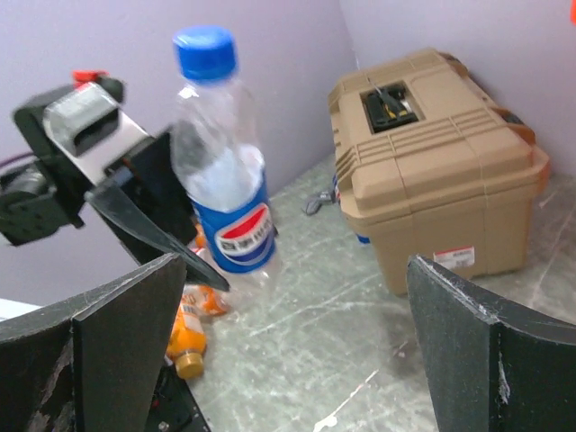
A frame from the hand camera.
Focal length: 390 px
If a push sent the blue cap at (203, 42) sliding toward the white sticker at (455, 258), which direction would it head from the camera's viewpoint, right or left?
right
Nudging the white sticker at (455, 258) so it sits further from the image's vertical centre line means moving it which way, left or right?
right
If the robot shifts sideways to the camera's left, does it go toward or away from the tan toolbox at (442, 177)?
away from
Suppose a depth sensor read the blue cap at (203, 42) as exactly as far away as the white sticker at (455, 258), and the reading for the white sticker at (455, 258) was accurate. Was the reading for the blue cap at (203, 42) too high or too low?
too high
